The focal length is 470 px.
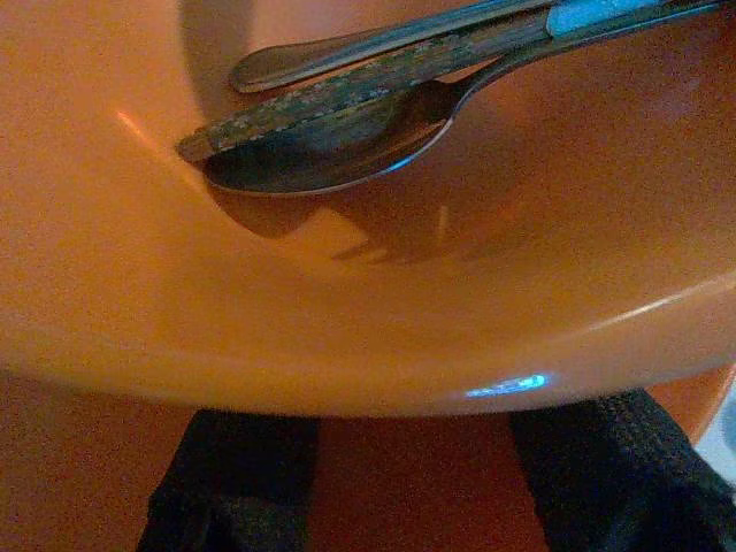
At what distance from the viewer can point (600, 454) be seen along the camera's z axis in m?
0.06

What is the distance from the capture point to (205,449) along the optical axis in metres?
0.06

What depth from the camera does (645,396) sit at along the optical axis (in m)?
0.07

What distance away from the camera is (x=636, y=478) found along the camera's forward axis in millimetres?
56

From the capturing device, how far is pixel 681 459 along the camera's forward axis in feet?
0.19

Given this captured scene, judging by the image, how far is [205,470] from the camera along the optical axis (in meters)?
0.06

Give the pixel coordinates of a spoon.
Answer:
(328, 155)

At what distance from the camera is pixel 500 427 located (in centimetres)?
7.6
